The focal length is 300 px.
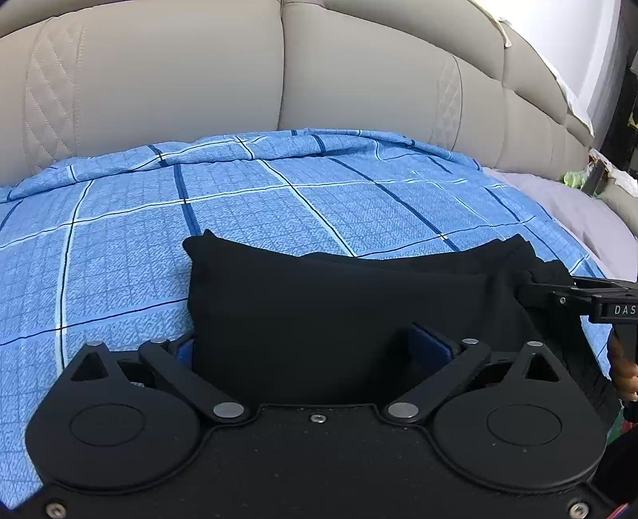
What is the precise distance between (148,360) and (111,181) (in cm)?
25.9

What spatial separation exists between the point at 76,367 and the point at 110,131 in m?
0.33

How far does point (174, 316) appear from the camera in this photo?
150 millimetres

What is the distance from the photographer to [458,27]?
45.4 centimetres

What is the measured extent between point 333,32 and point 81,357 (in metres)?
0.50

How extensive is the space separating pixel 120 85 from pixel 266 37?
0.704 feet

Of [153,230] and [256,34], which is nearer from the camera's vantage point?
[153,230]

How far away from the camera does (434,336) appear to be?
114 mm

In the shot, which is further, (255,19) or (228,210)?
(255,19)

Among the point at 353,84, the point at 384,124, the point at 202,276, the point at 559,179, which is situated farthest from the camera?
the point at 559,179

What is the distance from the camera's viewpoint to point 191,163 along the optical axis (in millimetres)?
305

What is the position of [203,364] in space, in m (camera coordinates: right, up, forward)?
(-0.049, -0.048, 0.116)

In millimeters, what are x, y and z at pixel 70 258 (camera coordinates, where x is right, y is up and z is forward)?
(-177, -3, 160)

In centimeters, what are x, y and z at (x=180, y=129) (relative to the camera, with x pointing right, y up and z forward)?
(-17.5, 15.8, 32.8)

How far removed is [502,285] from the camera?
0.631 ft

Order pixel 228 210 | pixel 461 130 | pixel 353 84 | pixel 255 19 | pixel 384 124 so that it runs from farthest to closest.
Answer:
pixel 461 130 > pixel 384 124 > pixel 353 84 > pixel 255 19 > pixel 228 210

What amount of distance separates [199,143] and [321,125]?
19.8 centimetres

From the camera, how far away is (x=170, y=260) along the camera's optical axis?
18.1 cm

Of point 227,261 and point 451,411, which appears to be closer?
point 451,411

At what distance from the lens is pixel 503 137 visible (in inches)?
26.24

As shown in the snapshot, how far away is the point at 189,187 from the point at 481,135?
64.7 centimetres

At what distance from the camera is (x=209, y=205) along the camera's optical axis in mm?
238

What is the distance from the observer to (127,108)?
277mm
